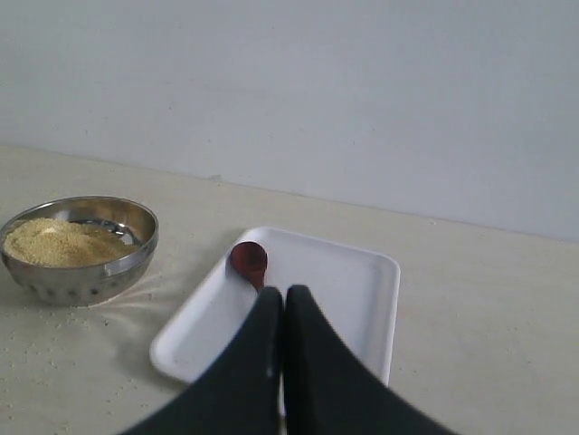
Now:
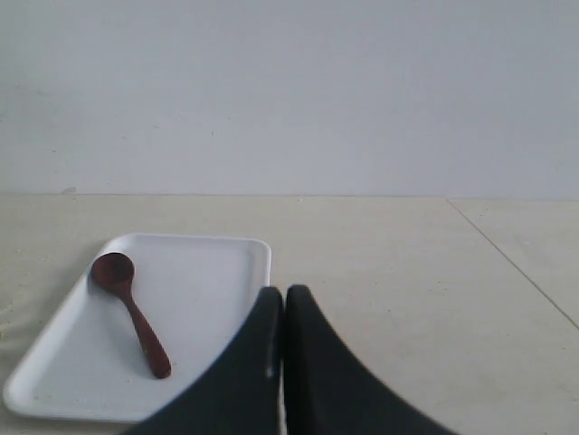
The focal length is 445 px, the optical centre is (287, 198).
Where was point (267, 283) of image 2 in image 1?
[394, 303]
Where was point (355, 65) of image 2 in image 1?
[524, 89]
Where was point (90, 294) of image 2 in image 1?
[227, 277]
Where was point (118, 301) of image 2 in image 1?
[252, 288]
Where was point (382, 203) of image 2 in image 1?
[527, 242]
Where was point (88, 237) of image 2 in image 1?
[228, 223]
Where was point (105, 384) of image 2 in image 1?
hidden
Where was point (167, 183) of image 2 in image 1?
[302, 184]
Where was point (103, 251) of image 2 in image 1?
[241, 239]
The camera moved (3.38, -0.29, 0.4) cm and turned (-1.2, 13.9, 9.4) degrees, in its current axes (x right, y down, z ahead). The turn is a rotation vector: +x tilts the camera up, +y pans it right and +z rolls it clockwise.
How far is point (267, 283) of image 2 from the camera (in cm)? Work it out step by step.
In image 1: (394, 303)
Lens distortion: small
Corrected for the turn = (394, 303) rotated by (1.2, -13.9, -9.4) degrees = (299, 281)
Disparity in x = 299 - 267 = 32 px
Pixels from centre = 299 - 287 = 12 px
Depth = (focal length * move right - pixels from centre * move ahead) / disparity = (445 * 3.38 - 12 * 0.4) / 32 = (1504.1 - 4.8) / 32 = 1499.3 / 32 = 46.9 cm
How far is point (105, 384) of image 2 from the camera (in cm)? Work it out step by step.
In image 1: hidden, so can't triangulate
Depth by eye ~ 36.0 cm
